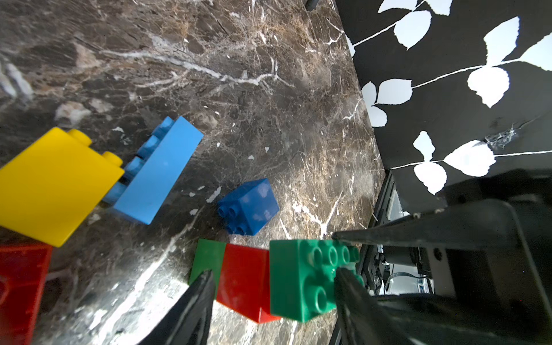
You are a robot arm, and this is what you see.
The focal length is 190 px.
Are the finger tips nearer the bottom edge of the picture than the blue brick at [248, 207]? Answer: yes
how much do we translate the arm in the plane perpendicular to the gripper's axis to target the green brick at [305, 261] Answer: right: 1.6 cm and up: 1.0 cm
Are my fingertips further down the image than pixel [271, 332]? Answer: no
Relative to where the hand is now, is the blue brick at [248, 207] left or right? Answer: left
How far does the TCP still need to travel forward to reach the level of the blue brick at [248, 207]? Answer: about 6.4 cm
